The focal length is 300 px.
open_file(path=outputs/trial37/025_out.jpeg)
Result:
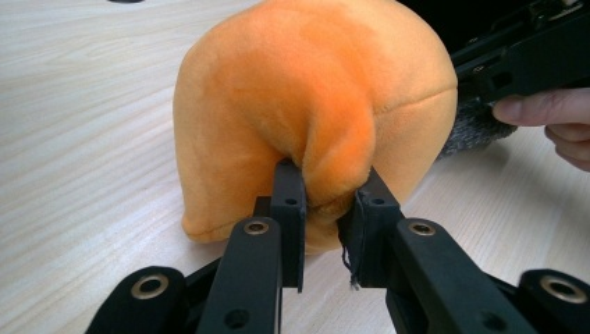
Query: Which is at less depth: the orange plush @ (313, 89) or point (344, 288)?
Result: the orange plush @ (313, 89)
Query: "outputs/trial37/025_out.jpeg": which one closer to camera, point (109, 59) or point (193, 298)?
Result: point (193, 298)
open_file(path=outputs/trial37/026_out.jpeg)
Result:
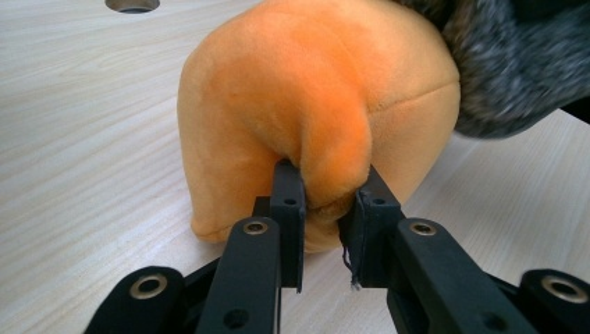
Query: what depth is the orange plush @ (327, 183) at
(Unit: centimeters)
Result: 8.3 cm
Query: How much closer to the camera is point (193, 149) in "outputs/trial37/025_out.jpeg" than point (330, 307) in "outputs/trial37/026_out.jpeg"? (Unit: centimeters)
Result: 3.9 cm
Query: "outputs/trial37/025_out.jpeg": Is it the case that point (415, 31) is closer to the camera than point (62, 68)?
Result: yes
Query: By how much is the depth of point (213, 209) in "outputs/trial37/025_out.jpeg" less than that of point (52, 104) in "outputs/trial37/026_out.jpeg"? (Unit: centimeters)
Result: 8.0 cm
